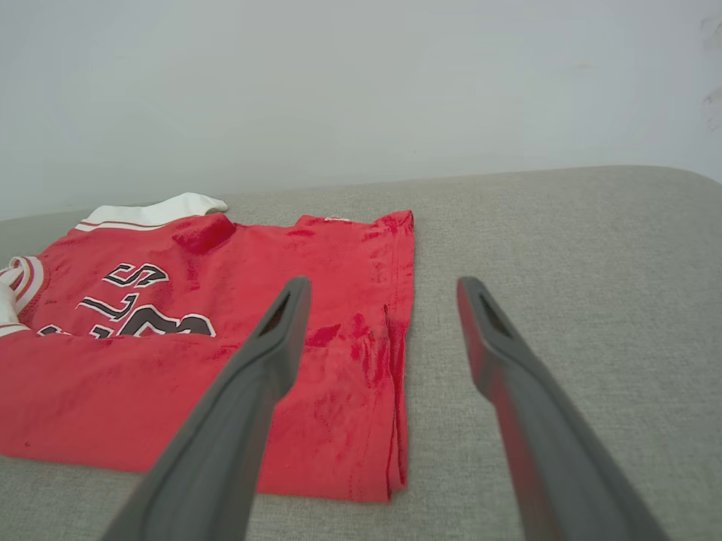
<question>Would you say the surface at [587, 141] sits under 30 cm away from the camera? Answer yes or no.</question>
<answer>No</answer>
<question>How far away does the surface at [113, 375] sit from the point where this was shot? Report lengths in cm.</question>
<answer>24.5 cm</answer>
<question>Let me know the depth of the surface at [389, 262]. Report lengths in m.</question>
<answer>0.302 m</answer>
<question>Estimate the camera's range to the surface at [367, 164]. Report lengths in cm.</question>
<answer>60.2 cm</answer>
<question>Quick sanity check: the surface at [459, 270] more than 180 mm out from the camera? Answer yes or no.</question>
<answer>Yes</answer>
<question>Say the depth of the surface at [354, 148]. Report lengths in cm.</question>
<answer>58.6 cm</answer>
